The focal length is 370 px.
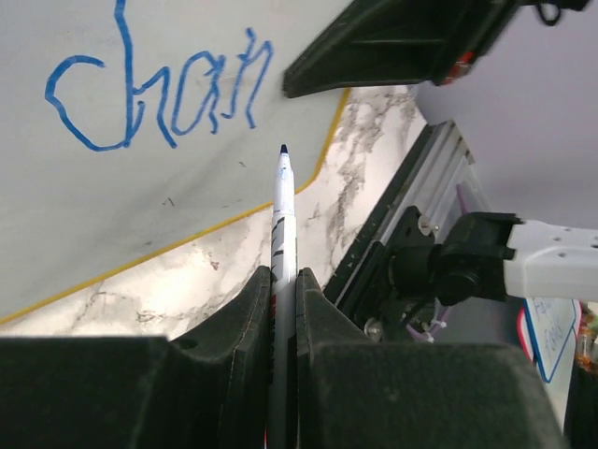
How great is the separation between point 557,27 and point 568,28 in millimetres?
12

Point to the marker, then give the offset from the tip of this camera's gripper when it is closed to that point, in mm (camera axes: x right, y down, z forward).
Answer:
(282,210), offset (-1, -26, -8)

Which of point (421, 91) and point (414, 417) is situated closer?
point (414, 417)

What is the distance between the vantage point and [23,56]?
98 mm

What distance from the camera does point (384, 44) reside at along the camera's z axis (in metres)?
0.173

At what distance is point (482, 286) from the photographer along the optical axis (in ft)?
1.161

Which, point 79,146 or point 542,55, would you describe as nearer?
point 79,146

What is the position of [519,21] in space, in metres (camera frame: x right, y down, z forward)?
(0.287, -0.272, 0.474)

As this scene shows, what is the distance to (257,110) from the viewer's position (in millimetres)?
174

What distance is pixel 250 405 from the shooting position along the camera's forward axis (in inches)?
3.10

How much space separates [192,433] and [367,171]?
44.0cm

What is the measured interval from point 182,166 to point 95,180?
0.130 ft

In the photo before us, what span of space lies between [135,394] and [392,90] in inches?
22.12

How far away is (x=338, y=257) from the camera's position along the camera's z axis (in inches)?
16.22

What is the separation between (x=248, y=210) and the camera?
0.264m

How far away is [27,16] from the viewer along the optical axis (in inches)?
3.64

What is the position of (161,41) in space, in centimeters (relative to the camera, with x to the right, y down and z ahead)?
(-4.5, -6.1, 11.7)

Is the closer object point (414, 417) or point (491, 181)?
point (414, 417)
